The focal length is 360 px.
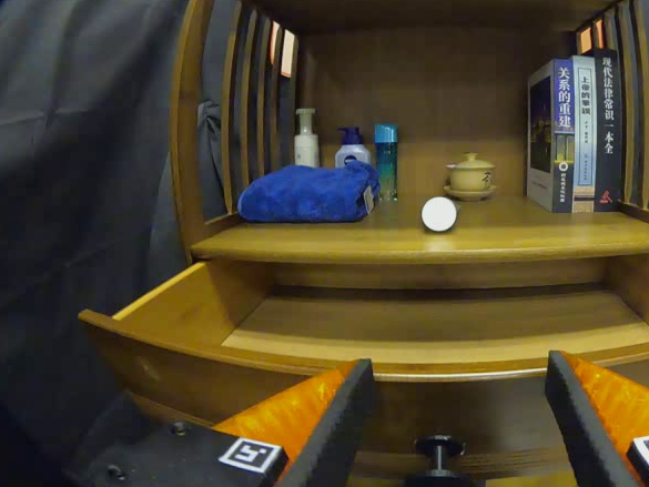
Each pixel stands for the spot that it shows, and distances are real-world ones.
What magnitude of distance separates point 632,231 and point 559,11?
0.47 m

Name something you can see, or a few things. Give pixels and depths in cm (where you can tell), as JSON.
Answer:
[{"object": "countertop", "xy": [543, 239], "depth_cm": 33.3}, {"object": "folded blue towel", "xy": [306, 195], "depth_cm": 49.2}, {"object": "small white ball", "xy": [438, 214], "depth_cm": 38.6}, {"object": "wooden drawer", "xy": [453, 367]}, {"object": "lidded ceramic cup", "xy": [470, 174], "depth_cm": 54.8}]

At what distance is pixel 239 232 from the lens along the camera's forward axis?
19.18 inches

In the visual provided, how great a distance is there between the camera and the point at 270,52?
565mm

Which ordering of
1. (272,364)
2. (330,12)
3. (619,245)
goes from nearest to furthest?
(272,364), (619,245), (330,12)

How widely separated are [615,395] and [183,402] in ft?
0.92

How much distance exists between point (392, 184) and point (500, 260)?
36.9 cm

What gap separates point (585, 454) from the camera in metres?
0.07

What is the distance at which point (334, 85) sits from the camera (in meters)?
0.68

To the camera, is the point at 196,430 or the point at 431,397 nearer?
the point at 196,430

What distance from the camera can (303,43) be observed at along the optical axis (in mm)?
679

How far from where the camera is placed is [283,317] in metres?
0.51

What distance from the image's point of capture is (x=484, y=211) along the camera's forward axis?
1.584ft

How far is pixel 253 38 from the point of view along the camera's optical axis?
1.617ft

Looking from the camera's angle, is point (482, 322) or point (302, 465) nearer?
point (302, 465)

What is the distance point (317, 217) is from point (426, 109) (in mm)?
355

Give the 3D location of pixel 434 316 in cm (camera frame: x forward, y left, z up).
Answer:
(44.9, -13.7, -11.1)

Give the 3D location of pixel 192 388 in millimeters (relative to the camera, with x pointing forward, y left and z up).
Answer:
(235, 108, -118)
